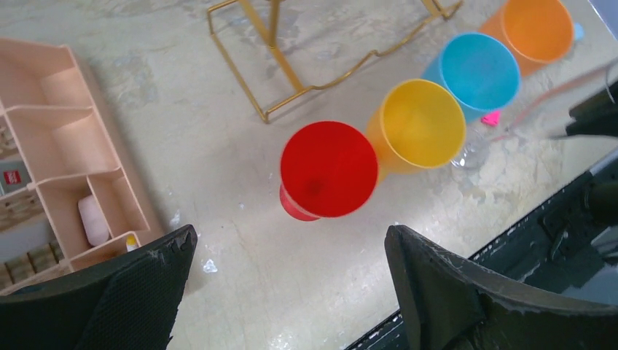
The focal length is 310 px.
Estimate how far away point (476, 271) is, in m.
0.091
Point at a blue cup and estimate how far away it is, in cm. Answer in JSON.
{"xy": [473, 68], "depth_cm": 34.3}
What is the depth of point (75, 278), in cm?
8.3
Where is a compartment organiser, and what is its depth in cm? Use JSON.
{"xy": [63, 142], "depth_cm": 36.2}
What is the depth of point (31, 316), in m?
0.062
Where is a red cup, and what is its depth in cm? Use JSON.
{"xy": [329, 160], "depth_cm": 32.8}
